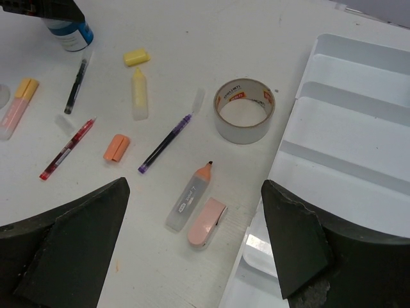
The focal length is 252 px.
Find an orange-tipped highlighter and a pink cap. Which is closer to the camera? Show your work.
Orange-tipped highlighter: pixel (191, 195), depth: about 33.2 cm
Pink cap: pixel (206, 222), depth: about 29.5 cm
Compare the depths: 29.5 < 33.2
Closer: pink cap
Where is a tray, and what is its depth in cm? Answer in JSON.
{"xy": [346, 128], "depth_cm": 35.9}
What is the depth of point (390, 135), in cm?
34.9
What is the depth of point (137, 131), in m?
0.39
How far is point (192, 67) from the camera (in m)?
0.43
